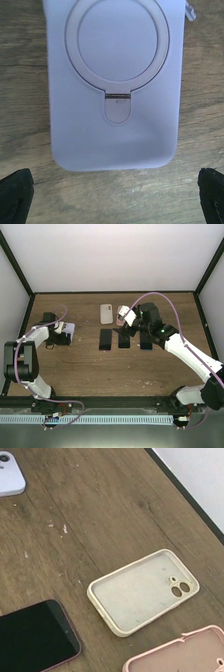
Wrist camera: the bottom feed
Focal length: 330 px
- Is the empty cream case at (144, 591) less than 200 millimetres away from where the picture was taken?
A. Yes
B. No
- B
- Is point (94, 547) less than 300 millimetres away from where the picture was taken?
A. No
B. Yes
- A
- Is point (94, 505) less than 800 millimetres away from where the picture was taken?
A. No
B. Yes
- B
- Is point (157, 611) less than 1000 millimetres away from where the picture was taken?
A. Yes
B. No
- A
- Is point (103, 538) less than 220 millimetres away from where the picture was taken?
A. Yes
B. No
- B
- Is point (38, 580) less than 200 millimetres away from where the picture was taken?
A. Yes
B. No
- B
